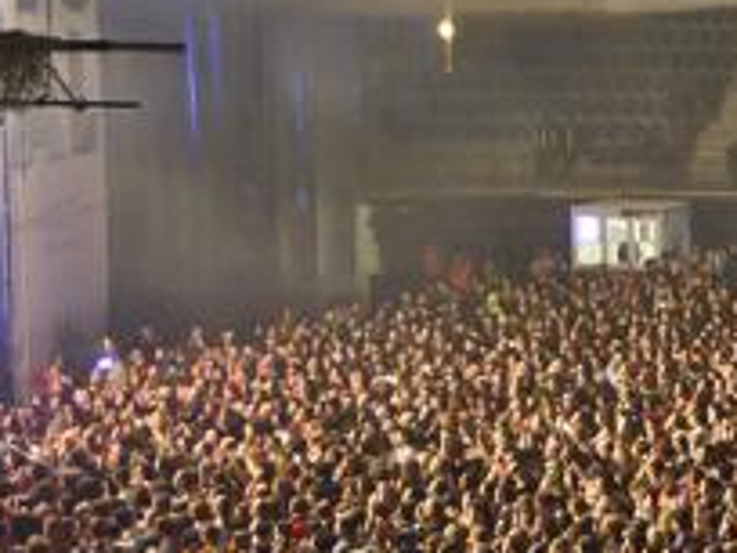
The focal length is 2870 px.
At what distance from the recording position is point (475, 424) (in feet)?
74.9

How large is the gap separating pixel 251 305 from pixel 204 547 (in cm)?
2606

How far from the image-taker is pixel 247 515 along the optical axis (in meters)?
19.6

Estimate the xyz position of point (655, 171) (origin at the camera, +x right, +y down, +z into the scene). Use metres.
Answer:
(4.18, -1.56, 42.35)

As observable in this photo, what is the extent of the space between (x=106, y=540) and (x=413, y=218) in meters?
25.2

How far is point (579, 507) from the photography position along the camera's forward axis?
63.6ft

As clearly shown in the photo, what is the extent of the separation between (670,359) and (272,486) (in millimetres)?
5689

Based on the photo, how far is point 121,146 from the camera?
4407cm

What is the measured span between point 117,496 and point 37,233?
1347 cm

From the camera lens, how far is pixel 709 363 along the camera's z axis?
24775 mm

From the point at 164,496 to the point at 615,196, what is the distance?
2215 cm

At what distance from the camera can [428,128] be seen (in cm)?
4509

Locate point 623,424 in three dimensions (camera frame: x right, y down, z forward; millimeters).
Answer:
(1911, 1123, 21873)

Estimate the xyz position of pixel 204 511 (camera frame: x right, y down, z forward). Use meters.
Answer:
(-1.08, 1.59, 19.91)

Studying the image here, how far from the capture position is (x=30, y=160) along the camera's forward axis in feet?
111

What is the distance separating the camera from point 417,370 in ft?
83.4

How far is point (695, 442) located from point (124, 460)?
4.38 m

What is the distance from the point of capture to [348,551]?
1796 centimetres
